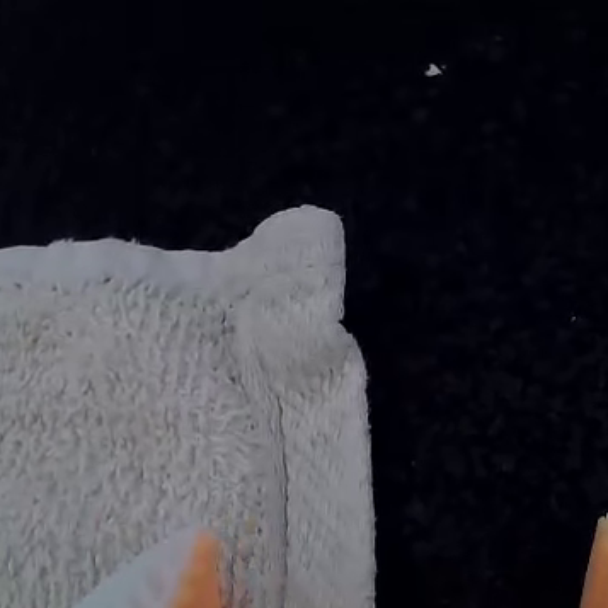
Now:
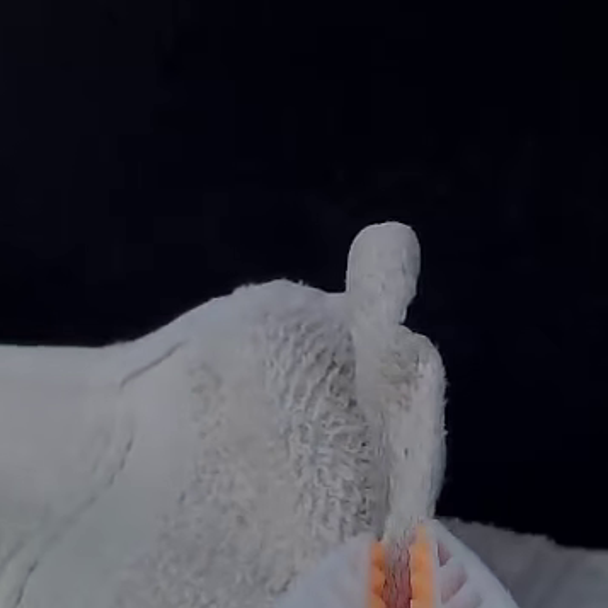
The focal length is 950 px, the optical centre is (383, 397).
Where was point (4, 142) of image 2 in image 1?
out of view
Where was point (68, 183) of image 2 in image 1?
out of view
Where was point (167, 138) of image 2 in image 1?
out of view
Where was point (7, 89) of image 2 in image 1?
out of view
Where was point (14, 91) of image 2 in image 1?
out of view
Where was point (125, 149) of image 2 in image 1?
out of view
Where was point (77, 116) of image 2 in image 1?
out of view
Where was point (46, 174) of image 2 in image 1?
out of view
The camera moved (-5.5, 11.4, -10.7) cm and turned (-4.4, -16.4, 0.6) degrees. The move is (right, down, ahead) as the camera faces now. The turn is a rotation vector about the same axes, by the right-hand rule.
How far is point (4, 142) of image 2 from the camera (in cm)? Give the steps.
Match in image 1: out of view, so can't triangulate
Depth by eye: about 32.9 cm
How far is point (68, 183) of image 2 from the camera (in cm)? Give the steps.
Match in image 1: out of view, so can't triangulate
Depth by eye: about 30.2 cm
